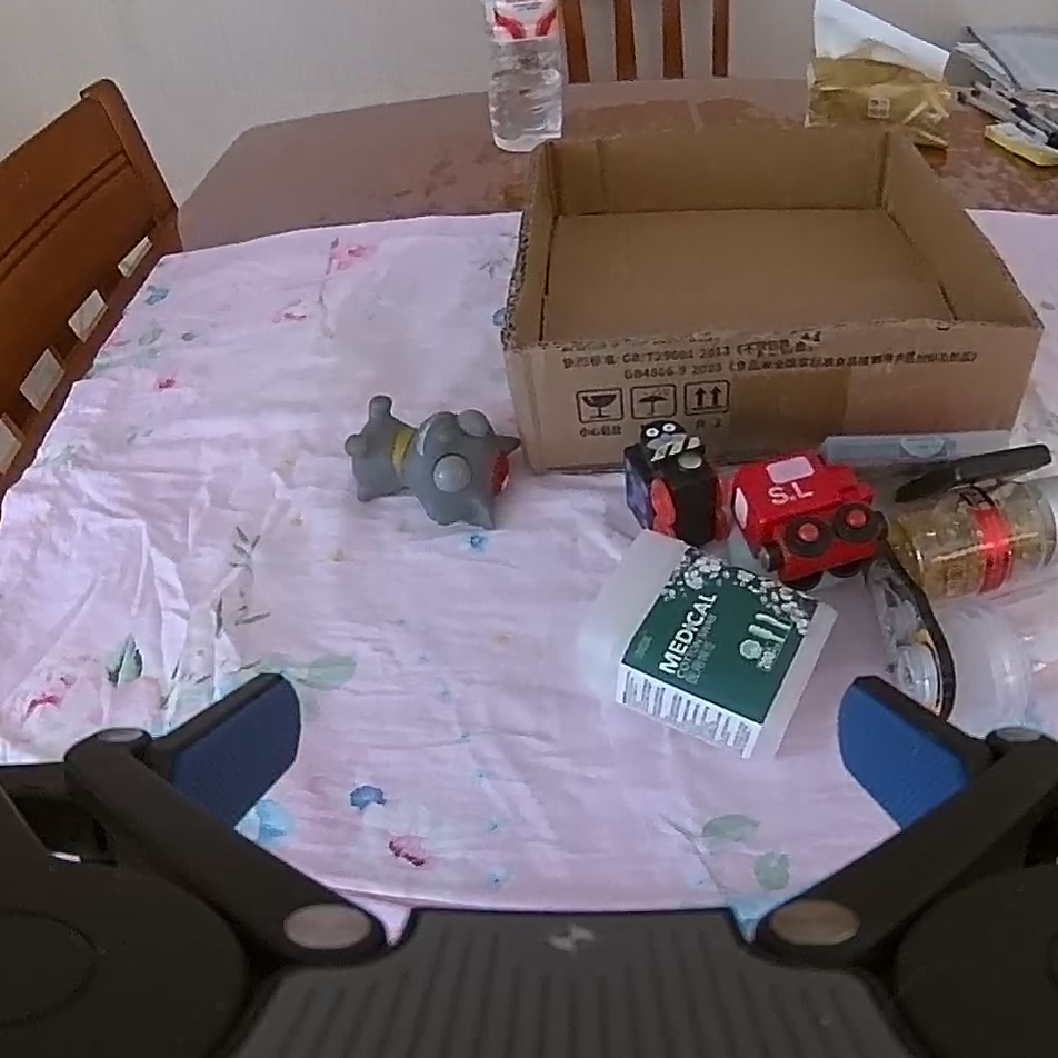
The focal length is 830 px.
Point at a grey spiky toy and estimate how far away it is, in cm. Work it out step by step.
Pixel: (447, 459)
Opposite edges: (350, 435), (506, 481)
Apparent size = √((506 − 350)² + (481 − 435)²) = 163 px
Actual size ≈ 7.4 cm
Depth = focal length × actual size / apparent size = 830 × 7.4 / 163 = 37.7 cm
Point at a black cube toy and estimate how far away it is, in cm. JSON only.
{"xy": [669, 479], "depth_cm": 32.7}
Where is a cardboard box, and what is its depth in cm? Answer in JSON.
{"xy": [768, 289], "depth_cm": 47.3}
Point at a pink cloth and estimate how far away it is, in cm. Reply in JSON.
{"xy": [188, 539], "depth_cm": 38.1}
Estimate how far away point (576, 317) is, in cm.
46.3
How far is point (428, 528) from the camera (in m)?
0.380
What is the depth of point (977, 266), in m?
0.397
